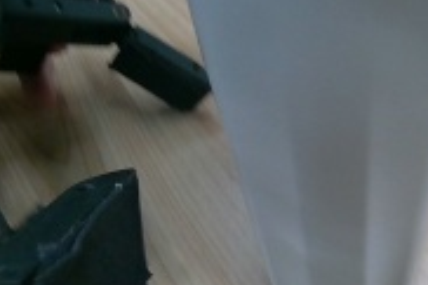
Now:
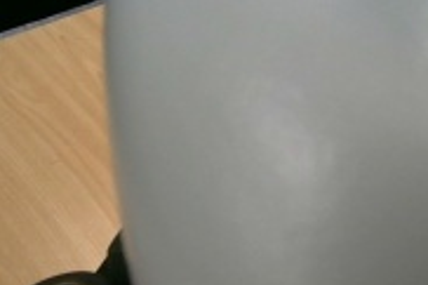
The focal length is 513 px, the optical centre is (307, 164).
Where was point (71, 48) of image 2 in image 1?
out of view
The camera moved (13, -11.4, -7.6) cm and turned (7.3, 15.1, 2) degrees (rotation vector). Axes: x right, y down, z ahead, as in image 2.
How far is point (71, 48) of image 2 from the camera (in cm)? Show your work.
Match in image 1: out of view, so can't triangulate
Estimated depth: about 50.1 cm
